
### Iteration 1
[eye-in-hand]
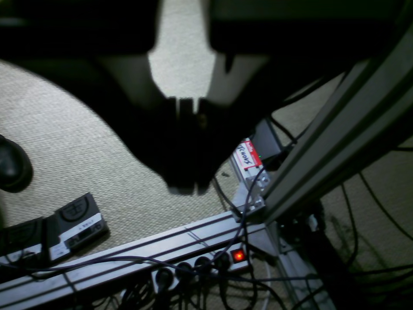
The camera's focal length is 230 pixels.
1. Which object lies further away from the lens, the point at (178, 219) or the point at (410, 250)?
The point at (410, 250).
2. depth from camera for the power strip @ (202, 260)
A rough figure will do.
Approx. 19 inches.
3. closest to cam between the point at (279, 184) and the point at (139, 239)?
The point at (279, 184).
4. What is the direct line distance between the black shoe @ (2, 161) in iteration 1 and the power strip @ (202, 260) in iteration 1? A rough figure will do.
Approx. 21 inches.

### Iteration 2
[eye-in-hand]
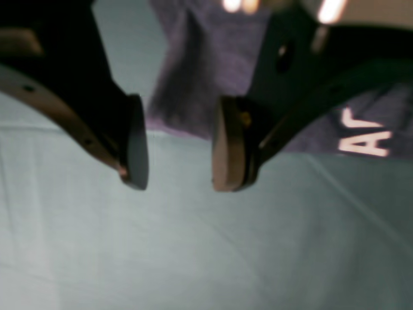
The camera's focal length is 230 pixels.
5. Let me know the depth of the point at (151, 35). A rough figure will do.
Approx. 9 inches.
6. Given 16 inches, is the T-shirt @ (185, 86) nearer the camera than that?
Yes.
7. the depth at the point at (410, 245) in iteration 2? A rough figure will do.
Approx. 9 inches.
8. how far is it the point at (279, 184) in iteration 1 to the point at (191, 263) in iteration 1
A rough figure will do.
Approx. 10 inches.
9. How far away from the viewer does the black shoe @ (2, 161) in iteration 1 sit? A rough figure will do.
Approx. 20 inches.
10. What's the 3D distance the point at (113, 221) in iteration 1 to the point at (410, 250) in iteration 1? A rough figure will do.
Approx. 30 inches.
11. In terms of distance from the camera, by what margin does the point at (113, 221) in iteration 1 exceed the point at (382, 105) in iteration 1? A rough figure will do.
Approx. 13 inches.
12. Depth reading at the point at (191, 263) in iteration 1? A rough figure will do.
Approx. 19 inches.
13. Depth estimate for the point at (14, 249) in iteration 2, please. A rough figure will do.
Approx. 13 inches.
